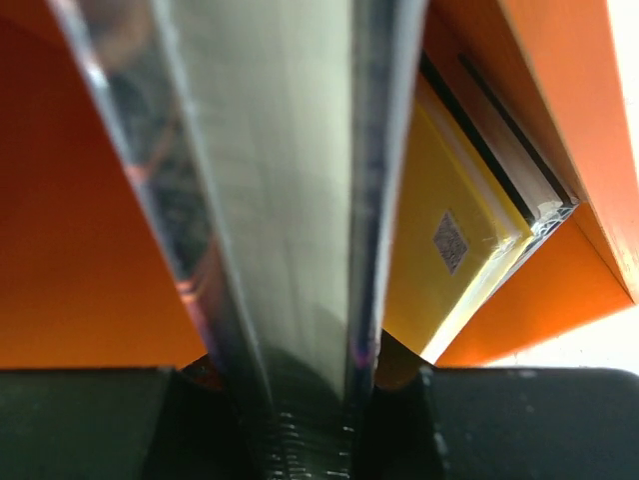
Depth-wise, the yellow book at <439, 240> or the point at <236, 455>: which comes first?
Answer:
The point at <236, 455>
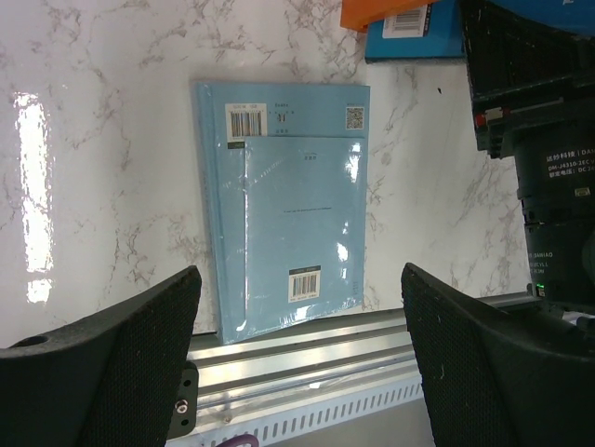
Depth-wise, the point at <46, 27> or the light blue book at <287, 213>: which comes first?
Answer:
The point at <46, 27>
